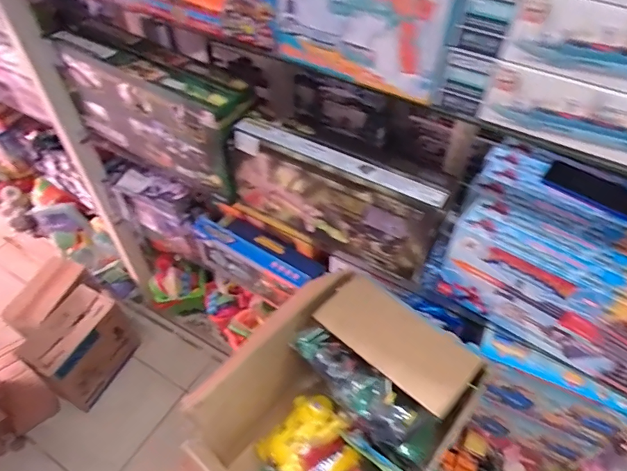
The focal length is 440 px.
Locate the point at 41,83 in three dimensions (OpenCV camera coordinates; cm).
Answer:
(-66.0, -37.0, 109.6)

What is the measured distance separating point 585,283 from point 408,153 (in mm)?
601

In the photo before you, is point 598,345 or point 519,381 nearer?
point 598,345

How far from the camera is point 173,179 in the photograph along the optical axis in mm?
1292

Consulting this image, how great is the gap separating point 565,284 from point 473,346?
178 mm

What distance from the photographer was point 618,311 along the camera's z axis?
0.642 m

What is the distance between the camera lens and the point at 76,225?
1680mm

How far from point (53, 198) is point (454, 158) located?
1.461 metres

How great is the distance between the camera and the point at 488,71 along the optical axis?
53.3 centimetres

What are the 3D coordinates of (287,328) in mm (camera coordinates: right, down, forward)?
(-47, 165, 791)

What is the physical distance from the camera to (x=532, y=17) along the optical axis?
475mm

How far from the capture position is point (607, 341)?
0.687 meters

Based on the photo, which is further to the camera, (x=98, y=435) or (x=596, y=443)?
(x=98, y=435)

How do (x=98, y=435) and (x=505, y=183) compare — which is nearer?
(x=505, y=183)

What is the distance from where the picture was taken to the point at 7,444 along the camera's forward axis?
1443mm

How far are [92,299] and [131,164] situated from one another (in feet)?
1.688

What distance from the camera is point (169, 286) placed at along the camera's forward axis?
156.0 cm

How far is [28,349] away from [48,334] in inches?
2.60

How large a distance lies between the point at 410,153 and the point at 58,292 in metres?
1.249

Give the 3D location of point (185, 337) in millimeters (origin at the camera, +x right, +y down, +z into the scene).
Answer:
(-478, 382, 1675)

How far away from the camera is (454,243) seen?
0.758 m

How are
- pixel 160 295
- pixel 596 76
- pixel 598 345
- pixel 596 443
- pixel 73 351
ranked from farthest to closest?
1. pixel 160 295
2. pixel 73 351
3. pixel 596 443
4. pixel 598 345
5. pixel 596 76

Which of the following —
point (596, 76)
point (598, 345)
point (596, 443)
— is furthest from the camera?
point (596, 443)
